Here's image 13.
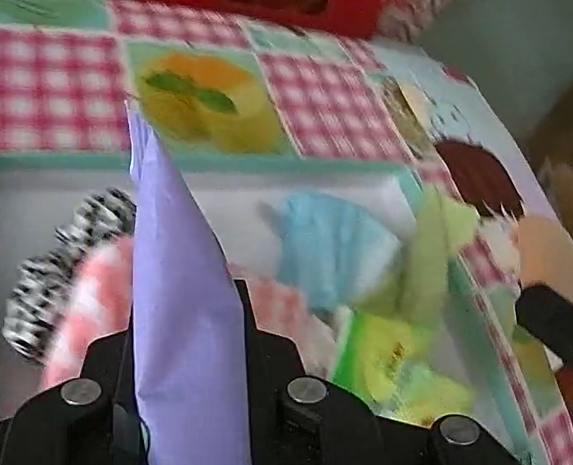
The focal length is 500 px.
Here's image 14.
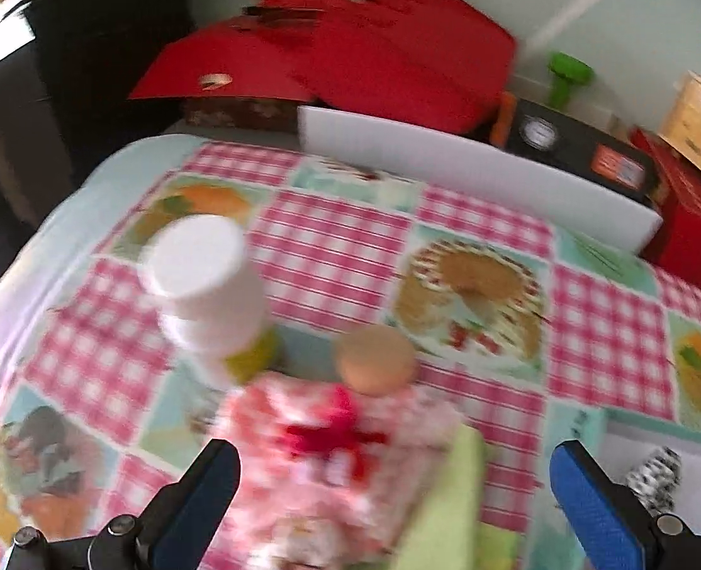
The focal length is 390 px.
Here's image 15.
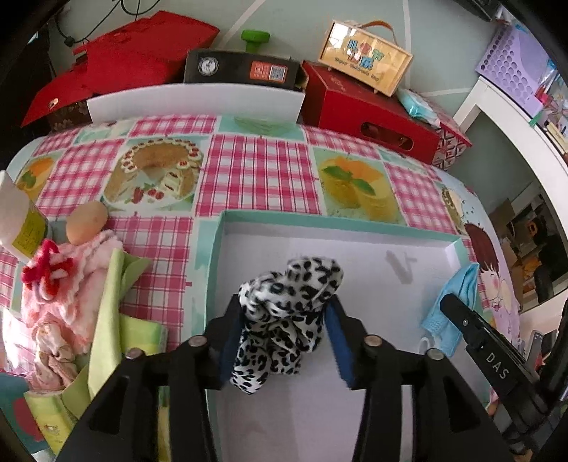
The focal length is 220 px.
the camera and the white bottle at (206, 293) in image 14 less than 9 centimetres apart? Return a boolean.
False

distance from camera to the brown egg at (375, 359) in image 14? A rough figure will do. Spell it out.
Twenty-three centimetres

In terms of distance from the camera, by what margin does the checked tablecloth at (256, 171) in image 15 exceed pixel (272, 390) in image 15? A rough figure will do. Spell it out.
Ten centimetres

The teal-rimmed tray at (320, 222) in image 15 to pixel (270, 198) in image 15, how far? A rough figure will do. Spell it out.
Six centimetres

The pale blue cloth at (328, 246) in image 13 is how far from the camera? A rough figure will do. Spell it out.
Thirty centimetres

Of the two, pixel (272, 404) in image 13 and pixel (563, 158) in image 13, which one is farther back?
Pixel (563, 158) in image 13

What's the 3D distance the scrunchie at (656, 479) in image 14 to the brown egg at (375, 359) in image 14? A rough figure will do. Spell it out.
Eighteen centimetres

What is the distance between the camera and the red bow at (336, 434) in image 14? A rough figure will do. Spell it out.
Sixteen centimetres

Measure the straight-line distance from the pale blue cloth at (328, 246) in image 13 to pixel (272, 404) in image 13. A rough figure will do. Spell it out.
Twenty-one centimetres

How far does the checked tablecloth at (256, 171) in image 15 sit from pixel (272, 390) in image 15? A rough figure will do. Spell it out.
Twenty-one centimetres

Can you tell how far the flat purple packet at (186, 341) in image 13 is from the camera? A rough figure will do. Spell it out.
Nine centimetres

